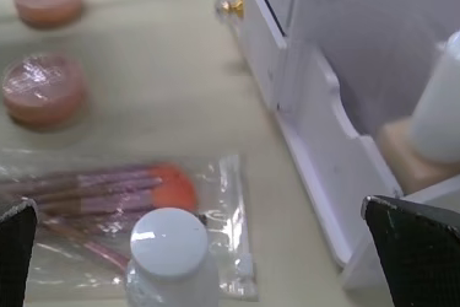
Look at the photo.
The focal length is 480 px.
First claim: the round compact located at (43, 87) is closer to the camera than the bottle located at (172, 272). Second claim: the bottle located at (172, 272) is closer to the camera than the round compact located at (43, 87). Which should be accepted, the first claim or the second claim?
The second claim
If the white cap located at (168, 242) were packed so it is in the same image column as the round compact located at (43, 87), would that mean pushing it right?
No
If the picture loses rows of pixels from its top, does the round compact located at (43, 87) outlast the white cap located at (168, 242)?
No
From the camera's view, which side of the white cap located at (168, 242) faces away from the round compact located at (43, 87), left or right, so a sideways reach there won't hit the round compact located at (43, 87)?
Right
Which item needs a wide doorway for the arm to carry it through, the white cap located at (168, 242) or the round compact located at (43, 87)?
The round compact
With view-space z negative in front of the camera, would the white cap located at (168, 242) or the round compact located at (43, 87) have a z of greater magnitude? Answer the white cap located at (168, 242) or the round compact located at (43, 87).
The round compact
